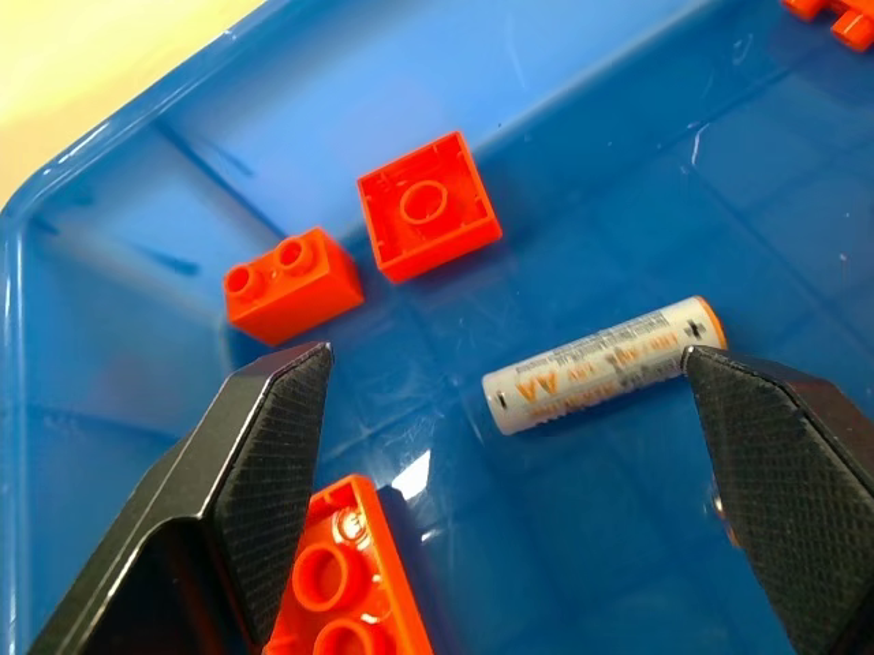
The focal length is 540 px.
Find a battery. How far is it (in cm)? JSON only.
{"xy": [632, 355], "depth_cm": 11.3}
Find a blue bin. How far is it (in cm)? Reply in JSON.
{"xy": [675, 149], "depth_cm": 14.2}
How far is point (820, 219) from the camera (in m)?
0.123
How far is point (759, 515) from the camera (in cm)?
7.7
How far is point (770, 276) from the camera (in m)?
0.122
